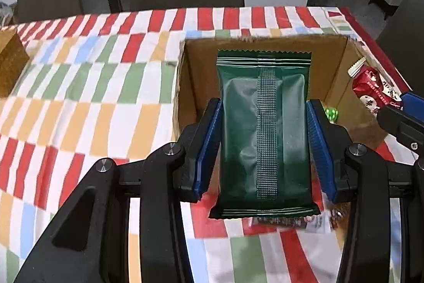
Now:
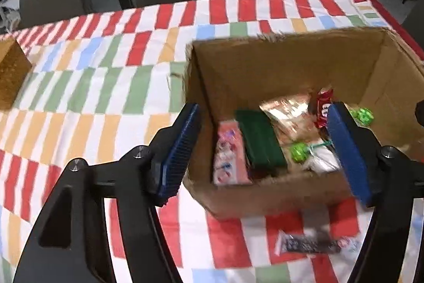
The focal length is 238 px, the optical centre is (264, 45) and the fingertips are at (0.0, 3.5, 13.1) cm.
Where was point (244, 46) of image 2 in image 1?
[227, 45]
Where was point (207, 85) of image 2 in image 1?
[194, 79]
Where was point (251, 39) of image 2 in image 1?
[233, 40]
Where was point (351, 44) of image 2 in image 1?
[317, 48]
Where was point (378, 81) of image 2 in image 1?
[341, 83]
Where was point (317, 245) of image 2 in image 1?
[285, 219]
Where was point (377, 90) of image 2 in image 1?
[340, 91]
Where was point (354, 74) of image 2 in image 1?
[320, 75]
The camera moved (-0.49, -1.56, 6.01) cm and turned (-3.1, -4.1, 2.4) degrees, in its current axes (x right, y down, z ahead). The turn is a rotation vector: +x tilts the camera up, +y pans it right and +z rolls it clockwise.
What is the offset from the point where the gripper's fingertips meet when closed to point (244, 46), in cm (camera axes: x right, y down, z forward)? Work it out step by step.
Match in image 1: (227, 45)
Lens distortion: small
Without the rotation = (227, 45) rotated by (3.1, 4.1, -2.4) degrees = (244, 33)
Parallax in y = 33 - 46 = -13 px
Pixels from centre = 33 - 45 = -12 px
Depth = (focal length * move down - pixels from centre * move ahead) / parallax = (238 * (-1.56) - (-12) * 6.01) / (-13) = (-371.28 - (-72.12)) / (-13) = -299.16 / (-13) = 23.0 cm
Right of the camera = (x - centre x) * depth / focal length = (244 - 264) * 23.0 / 238 = -1.9 cm
Down from the camera = (y - centre y) * depth / focal length = (46 - 45) * 23.0 / 238 = 0.1 cm
Offset = (right, down, depth) - fingertips = (-1.9, 0.1, 23.0) - (0.0, 3.5, 13.1) = (-1.9, -3.4, 9.9) cm
Would the fingertips close on that exact spot? no
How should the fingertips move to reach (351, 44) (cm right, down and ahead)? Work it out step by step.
Match in image 1: (317, 48)
Lens distortion: too large to triangulate
Estimated depth ≈ 25.6 cm
Right of the camera ≈ 9.9 cm
Down from the camera ≈ -0.1 cm
Offset = (right, down, depth) - fingertips = (9.9, -0.1, 25.6) - (0.0, 3.5, 13.1) = (9.9, -3.6, 12.5) cm
Would the fingertips close on that exact spot? no
